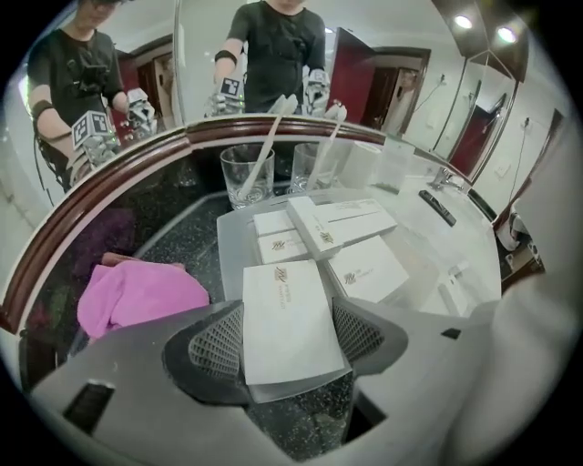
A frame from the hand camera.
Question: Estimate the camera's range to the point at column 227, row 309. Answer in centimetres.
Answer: It's 8.6 cm away.

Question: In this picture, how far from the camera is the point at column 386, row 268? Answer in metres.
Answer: The camera is 0.123 m from the point at column 386, row 268.

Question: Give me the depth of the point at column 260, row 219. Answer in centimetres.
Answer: Maybe 14.5 cm.

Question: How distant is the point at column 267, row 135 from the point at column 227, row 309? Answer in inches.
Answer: 9.3 in

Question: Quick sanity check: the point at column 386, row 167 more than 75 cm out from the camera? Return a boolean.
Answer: False

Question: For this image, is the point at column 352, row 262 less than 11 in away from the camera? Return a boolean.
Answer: True

